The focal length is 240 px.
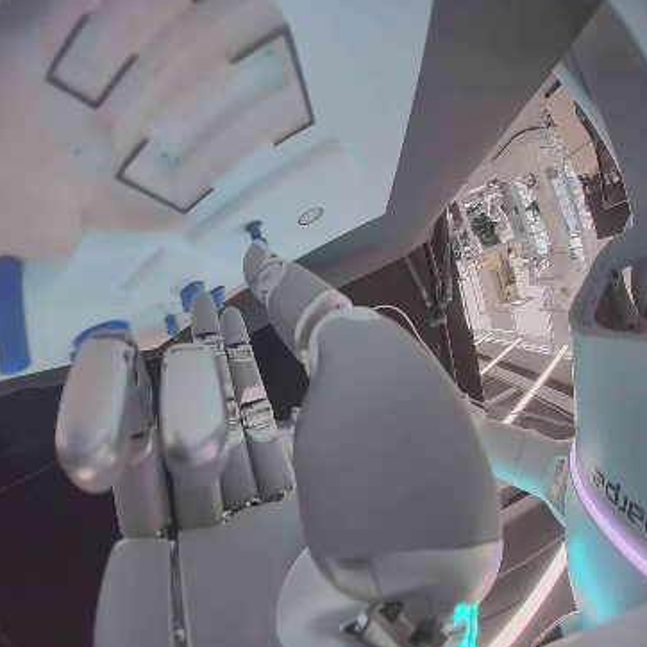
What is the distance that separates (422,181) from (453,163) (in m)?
0.037

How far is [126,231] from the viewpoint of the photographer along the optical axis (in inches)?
4.02

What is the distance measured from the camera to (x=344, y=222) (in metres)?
0.257

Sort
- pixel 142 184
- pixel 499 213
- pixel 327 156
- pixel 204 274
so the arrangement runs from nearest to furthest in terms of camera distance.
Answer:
1. pixel 142 184
2. pixel 327 156
3. pixel 204 274
4. pixel 499 213

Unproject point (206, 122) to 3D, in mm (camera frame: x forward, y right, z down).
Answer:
(65, -37, -55)

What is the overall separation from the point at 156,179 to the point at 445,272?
740mm

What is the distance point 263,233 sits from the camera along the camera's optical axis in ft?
0.614

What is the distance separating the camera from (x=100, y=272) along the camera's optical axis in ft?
0.372

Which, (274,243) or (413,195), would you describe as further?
(413,195)

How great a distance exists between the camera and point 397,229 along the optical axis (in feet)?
1.253

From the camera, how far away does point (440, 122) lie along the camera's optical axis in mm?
150

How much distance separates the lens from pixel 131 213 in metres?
0.096

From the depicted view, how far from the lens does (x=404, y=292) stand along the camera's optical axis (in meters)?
0.717

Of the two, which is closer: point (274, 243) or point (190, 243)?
point (190, 243)

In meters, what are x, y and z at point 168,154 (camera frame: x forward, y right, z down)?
(0.066, -0.052, -0.049)

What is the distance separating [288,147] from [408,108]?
0.079m

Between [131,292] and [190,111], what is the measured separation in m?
0.151

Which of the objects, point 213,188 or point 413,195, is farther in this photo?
point 413,195

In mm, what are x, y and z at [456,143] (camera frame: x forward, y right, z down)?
(186, 124, -134)

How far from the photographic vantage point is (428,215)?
1.224 ft

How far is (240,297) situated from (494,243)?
353.3 cm

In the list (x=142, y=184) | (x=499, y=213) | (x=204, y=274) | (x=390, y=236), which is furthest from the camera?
(x=499, y=213)
